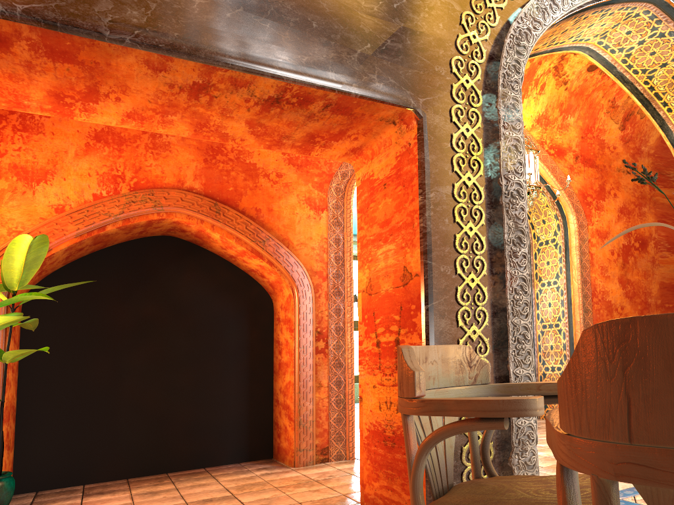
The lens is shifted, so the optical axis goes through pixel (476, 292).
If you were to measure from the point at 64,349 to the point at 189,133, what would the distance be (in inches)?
132

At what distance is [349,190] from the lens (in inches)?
262

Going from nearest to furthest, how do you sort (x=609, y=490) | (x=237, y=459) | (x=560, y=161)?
(x=609, y=490) → (x=237, y=459) → (x=560, y=161)

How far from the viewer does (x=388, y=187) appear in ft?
13.2

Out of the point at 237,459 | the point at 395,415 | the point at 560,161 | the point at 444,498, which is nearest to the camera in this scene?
the point at 444,498

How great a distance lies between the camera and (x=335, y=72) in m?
3.34

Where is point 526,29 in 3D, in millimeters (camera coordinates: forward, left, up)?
(4110, -368, 1928)

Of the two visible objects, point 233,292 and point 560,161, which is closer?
point 233,292

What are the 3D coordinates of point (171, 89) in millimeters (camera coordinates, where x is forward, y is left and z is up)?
(3203, 1738, 1160)

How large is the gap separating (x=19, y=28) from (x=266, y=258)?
3.66m

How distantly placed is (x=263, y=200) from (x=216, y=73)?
10.7 feet

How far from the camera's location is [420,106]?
3.64 m

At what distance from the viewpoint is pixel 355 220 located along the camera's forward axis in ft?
44.1

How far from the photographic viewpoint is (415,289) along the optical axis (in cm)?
362

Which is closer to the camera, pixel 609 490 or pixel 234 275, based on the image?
pixel 609 490

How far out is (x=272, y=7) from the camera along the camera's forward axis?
3.17 m

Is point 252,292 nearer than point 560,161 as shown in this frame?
Yes

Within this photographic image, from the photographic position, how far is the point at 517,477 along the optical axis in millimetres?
2091

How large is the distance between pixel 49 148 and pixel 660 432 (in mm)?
6273

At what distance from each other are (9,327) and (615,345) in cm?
555

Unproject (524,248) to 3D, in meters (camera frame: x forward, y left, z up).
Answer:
(3.86, -0.35, 0.31)

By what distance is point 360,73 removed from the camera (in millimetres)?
3426

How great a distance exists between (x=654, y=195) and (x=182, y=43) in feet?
27.9
